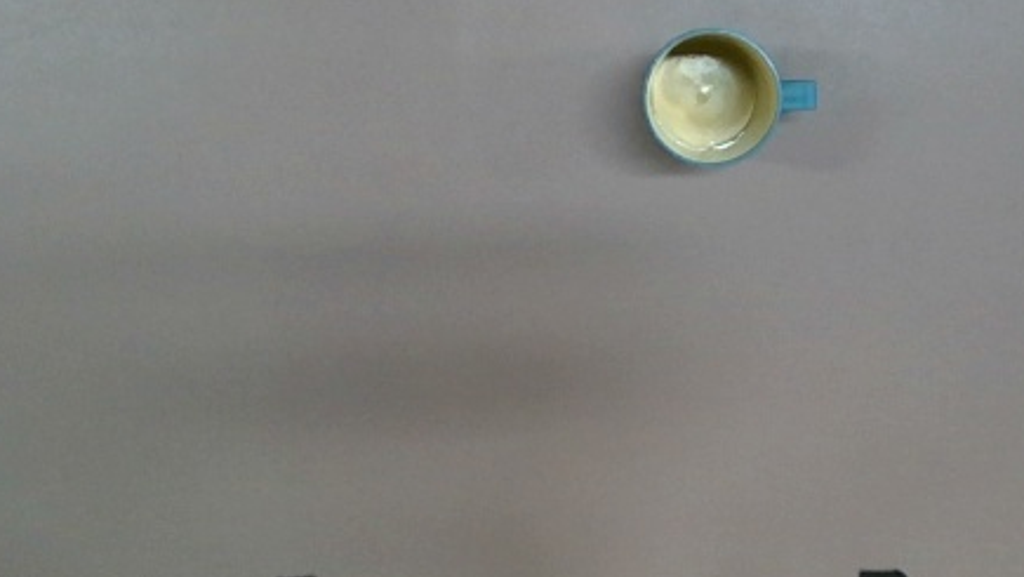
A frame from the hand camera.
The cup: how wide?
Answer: 3.6 inches
